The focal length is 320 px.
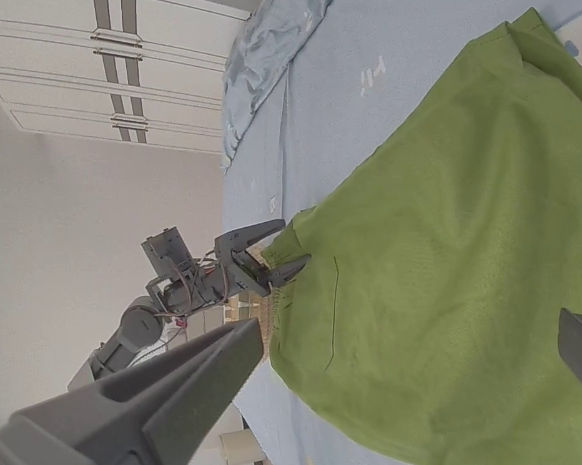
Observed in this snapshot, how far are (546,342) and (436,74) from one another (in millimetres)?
213

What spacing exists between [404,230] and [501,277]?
0.307 feet

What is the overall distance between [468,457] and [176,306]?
40.3 centimetres

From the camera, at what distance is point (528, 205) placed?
0.133 meters

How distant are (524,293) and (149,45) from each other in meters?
1.685

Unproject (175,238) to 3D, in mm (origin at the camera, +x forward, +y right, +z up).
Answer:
(477, -164, -12)

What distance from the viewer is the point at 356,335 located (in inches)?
11.67

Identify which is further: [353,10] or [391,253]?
[353,10]

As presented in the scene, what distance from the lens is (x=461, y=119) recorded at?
15.7 centimetres

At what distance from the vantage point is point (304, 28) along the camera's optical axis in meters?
0.525

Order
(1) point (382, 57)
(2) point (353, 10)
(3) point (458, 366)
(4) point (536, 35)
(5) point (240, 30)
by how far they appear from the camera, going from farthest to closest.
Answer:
(5) point (240, 30)
(2) point (353, 10)
(1) point (382, 57)
(3) point (458, 366)
(4) point (536, 35)

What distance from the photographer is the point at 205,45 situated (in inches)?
53.37

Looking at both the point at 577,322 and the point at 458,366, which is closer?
the point at 577,322

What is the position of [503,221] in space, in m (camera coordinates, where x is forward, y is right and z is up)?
(0.144, 0.108, 0.002)

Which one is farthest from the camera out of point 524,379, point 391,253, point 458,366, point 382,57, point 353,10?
point 353,10

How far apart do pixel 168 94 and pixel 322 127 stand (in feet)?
5.413

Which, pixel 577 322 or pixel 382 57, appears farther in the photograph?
pixel 382 57

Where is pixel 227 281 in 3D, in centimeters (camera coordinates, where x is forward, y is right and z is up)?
(44.6, -8.4, -6.4)

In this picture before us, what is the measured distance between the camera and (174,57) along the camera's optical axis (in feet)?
4.728

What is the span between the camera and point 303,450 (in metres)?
0.540

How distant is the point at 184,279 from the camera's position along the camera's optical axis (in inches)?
18.15

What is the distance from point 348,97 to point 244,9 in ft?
3.508

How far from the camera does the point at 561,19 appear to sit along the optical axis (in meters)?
0.114
